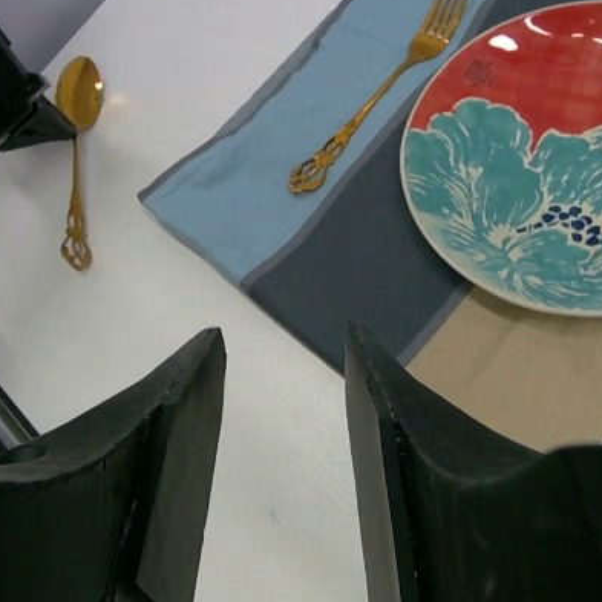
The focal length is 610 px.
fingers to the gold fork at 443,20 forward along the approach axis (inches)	13.3
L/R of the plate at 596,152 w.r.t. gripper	right
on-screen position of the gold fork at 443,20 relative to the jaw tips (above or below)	above
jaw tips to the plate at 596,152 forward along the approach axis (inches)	8.0
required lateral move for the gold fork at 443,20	right
